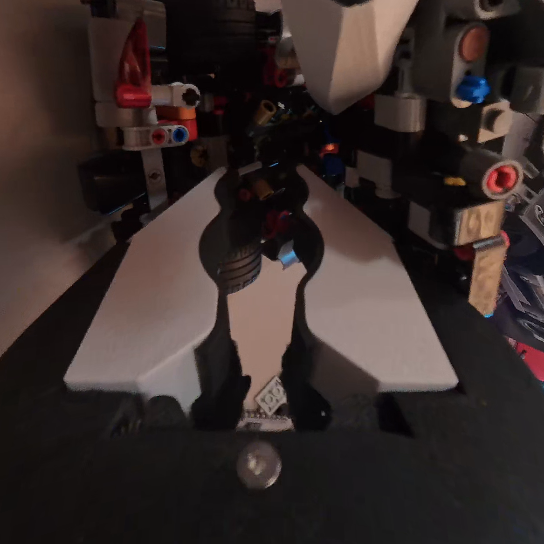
between the spot at pixel (134, 408) and the spot at pixel (109, 151) which is further from camera
Return JSON.
Answer:
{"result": "spot at pixel (109, 151)"}
between the spot at pixel (342, 216) and the spot at pixel (508, 182) which is further from camera
Return JSON.
Answer:
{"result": "spot at pixel (342, 216)"}
between the spot at pixel (453, 45) and the spot at pixel (400, 170) which is further from camera
Return JSON.
Answer:
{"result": "spot at pixel (400, 170)"}
